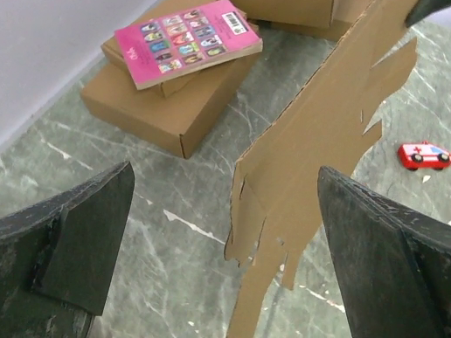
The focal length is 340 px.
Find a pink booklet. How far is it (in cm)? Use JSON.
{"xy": [168, 47], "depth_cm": 51.3}
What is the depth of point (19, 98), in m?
0.540
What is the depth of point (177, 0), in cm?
58.7
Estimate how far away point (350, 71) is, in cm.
27.7
